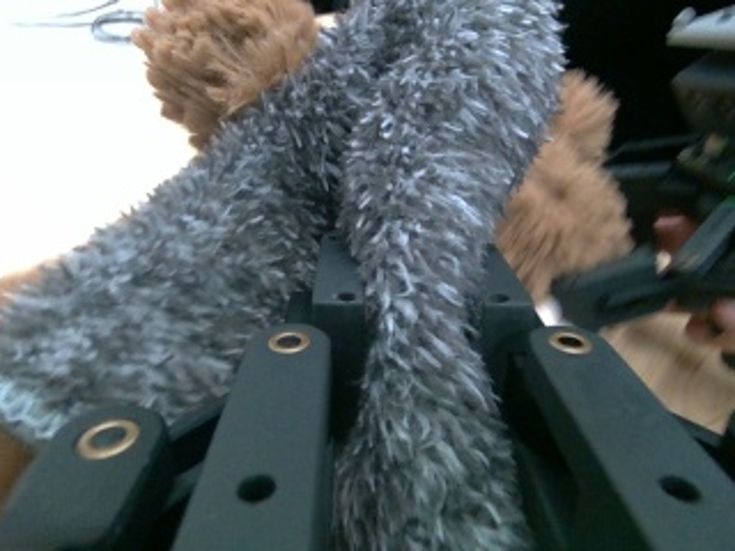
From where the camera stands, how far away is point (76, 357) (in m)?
0.097

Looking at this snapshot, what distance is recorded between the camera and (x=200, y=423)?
0.238ft

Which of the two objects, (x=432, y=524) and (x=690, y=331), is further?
(x=690, y=331)

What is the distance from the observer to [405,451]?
0.071 meters

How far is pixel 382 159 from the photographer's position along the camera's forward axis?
94 mm

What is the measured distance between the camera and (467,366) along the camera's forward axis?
7.7 cm

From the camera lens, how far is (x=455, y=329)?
0.080m

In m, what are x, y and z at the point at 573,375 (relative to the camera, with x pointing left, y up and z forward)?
(-0.028, -0.014, 0.067)

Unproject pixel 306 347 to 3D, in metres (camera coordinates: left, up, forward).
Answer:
(0.009, -0.011, 0.074)

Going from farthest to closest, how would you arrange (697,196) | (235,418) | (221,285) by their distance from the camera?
(697,196), (221,285), (235,418)

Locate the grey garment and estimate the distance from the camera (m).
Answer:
(421, 173), 0.090 m

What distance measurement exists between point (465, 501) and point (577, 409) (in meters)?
0.020

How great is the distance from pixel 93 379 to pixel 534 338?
0.269 feet

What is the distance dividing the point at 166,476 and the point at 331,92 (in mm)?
89

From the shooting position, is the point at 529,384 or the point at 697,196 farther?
the point at 697,196

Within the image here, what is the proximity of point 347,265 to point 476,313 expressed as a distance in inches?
0.98

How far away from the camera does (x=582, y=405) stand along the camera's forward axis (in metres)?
0.062

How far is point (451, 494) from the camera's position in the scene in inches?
2.67
